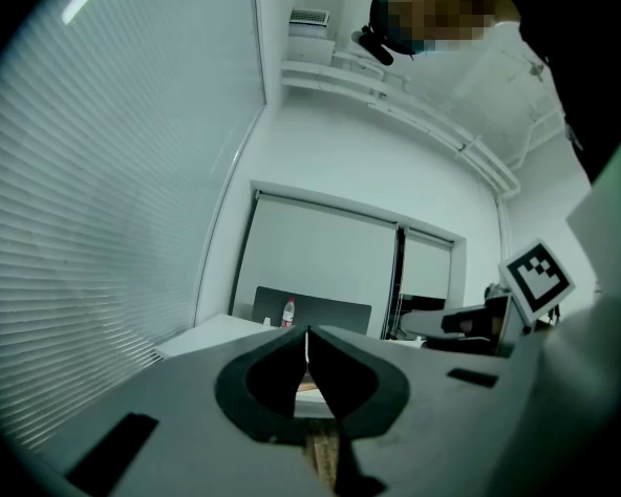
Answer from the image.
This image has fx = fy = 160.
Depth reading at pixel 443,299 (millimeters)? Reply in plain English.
1365 mm from the camera.
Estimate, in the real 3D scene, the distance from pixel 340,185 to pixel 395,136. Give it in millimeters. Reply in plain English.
That's roughly 1040 mm.
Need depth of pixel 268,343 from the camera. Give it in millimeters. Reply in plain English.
It's roughly 75 mm from the lens.
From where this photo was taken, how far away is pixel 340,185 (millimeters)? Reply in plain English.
1198 mm or so.
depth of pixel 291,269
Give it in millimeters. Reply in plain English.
Looks like 1186 mm.
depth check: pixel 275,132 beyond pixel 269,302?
yes
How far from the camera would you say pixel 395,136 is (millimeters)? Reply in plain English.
Roughly 1412 mm.
